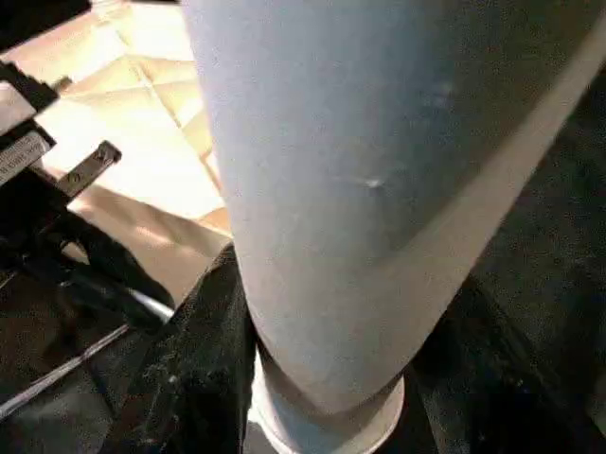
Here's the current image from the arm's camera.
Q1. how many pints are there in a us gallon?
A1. 8 pints

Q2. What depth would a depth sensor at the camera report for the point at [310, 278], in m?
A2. About 0.059 m.

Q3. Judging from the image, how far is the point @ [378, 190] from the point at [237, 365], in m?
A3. About 0.042 m.

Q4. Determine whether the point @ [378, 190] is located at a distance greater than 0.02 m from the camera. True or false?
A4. True.

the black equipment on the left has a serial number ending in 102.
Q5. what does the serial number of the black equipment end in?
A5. it ends in 102.

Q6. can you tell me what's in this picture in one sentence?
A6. a big white tapered cylinder fills the middle of the view between dark gripper fingers, with black and metal equipment and a brightly lit tan surface off to the left.

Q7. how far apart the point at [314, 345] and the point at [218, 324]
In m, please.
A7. About 0.019 m.

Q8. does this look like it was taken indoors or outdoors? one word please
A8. indoors

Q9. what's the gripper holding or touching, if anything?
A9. it seems to be holding a large, smooth white cylinder that narrows toward the bottom.

